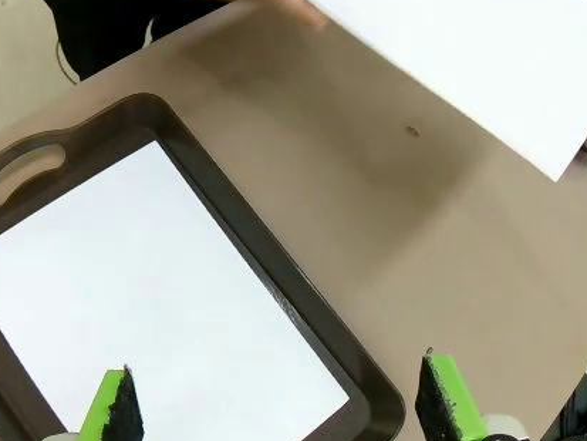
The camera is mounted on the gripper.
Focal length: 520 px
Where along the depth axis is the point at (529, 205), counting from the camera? about 58.1 cm
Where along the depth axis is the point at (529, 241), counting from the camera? about 56.5 cm
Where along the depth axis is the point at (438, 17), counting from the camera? about 37.1 cm
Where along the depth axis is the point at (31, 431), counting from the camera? about 36.0 cm
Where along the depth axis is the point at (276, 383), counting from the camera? about 43.3 cm
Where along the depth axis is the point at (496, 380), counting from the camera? about 50.0 cm
